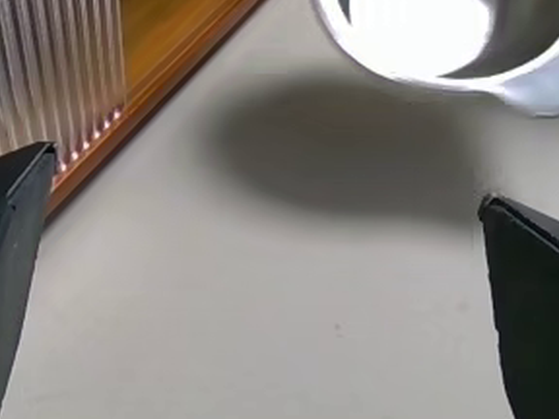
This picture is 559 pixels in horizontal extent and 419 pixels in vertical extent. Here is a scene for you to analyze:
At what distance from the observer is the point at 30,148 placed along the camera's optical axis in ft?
0.329

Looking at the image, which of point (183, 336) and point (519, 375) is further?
point (183, 336)

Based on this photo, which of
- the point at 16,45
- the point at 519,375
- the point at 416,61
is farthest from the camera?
the point at 416,61

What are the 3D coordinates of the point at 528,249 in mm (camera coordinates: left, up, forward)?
(-31, -5, 100)

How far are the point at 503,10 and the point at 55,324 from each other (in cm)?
21.8

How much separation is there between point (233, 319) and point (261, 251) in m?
0.032

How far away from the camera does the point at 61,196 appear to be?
0.271 m

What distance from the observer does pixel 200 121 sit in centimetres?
32.9

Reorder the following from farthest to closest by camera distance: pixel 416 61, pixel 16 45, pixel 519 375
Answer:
pixel 416 61
pixel 16 45
pixel 519 375

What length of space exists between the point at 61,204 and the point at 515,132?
0.193m

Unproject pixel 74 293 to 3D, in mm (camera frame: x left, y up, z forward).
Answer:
(68, -28, 254)

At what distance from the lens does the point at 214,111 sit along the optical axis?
336 mm

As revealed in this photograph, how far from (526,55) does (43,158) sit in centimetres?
23.6

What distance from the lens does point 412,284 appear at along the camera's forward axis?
0.884ft

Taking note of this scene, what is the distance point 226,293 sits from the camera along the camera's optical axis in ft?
0.852

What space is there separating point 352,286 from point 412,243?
0.106 ft

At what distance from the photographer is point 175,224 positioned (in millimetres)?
282

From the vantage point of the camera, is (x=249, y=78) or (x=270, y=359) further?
(x=249, y=78)

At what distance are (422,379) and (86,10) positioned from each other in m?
0.162

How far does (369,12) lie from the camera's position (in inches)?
12.30

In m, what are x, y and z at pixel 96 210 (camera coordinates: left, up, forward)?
(0.069, 0.000, 0.285)

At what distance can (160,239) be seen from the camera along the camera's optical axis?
277mm
